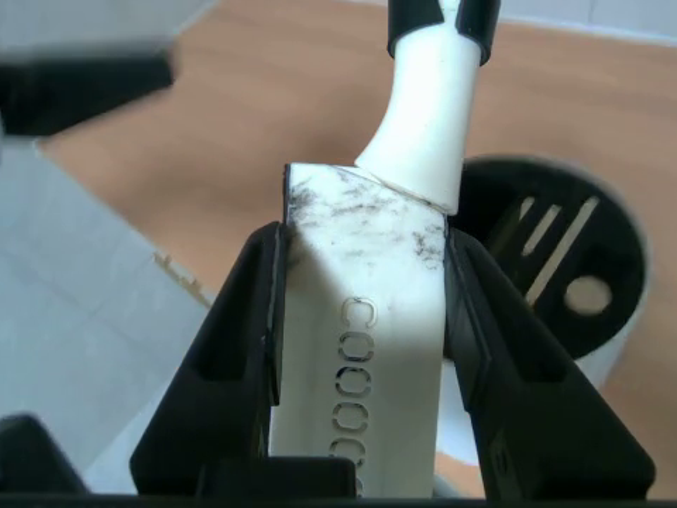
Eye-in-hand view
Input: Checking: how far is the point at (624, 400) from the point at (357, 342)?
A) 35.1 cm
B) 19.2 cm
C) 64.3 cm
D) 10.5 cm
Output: A)
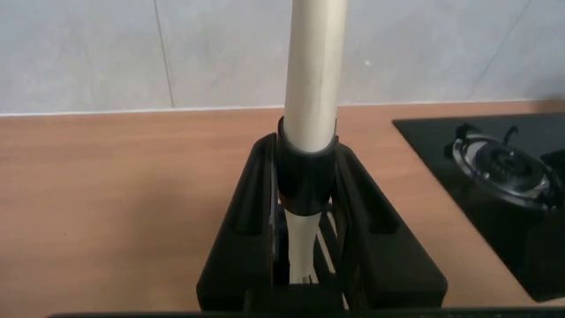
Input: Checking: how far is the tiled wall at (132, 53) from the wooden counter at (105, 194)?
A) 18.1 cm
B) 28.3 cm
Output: B)
